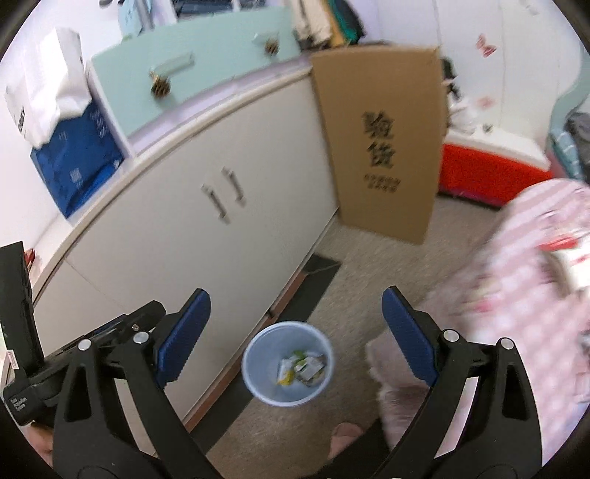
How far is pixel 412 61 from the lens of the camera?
1.492 ft

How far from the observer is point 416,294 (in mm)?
795

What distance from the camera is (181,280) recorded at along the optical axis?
50.1 centimetres

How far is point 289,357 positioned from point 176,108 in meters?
0.84

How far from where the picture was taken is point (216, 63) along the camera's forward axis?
0.49 m

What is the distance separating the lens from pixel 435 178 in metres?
0.70

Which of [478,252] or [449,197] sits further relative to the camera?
[449,197]

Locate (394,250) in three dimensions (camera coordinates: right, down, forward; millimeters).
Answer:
(449, 108, 973)

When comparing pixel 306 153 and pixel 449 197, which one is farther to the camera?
pixel 449 197

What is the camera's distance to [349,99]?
66.9 cm

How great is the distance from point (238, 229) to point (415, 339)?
1.945 ft

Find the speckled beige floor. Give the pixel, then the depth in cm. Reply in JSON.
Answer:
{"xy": [369, 265], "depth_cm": 95.6}

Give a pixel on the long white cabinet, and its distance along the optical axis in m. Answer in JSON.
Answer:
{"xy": [177, 236], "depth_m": 0.469}

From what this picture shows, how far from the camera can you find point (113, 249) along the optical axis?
0.34 m

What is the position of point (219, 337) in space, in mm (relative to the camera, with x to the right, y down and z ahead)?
(-253, 365, 653)

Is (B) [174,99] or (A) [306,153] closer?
(B) [174,99]

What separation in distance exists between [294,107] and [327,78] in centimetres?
16.0

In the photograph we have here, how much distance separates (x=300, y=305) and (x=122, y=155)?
0.84m

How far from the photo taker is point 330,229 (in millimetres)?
1162
